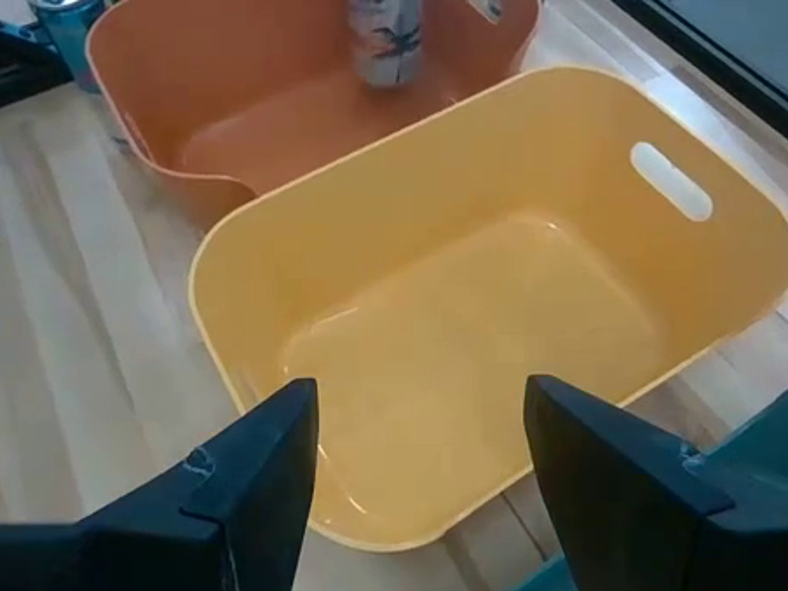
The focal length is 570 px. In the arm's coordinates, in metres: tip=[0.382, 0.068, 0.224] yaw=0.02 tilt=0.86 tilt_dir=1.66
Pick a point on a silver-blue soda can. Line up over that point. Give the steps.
Silver-blue soda can: pixel (389, 44)
Going straight down, the gripper lands at: (429, 543)
Offset right in the image ≈ -0.017 m
Offset up in the image ≈ 0.333 m
Image right, in the arm's axes = (cos(yaw), sin(yaw)) = (cos(0.02), sin(0.02)) = (1.000, 0.020)
Image up, in the arm's axes = (-sin(yaw), cos(yaw)) = (-0.020, 1.000)
Move = offset right * image right + offset up * image up = -0.017 * (1.000, 0.020) + 0.333 * (-0.020, 1.000) = (-0.024, 0.333) m
Goal = tip + move = (0.382, 0.068) + (-0.024, 0.333) = (0.358, 0.401) m
Length of the move = sqrt((-0.024)^2 + 0.333^2) = 0.334 m
Lined up to begin with (within 0.02 m)? 0.334 >= 0.02, so no
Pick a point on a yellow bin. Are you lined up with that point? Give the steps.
Yellow bin: pixel (490, 314)
Going straight down, the gripper lands at: (429, 543)
Offset right in the image ≈ 0.046 m
Offset up in the image ≈ 0.144 m
Image right, in the arm's axes = (cos(yaw), sin(yaw)) = (cos(0.02), sin(0.02)) = (1.000, 0.020)
Image up, in the arm's axes = (-sin(yaw), cos(yaw)) = (-0.020, 1.000)
Move = offset right * image right + offset up * image up = 0.046 * (1.000, 0.020) + 0.144 * (-0.020, 1.000) = (0.043, 0.145) m
Goal = tip + move = (0.382, 0.068) + (0.043, 0.145) = (0.425, 0.213) m
Length of the move = sqrt(0.043^2 + 0.145^2) = 0.151 m
Lined up (within 0.02 m)? 0.151 >= 0.02, so no
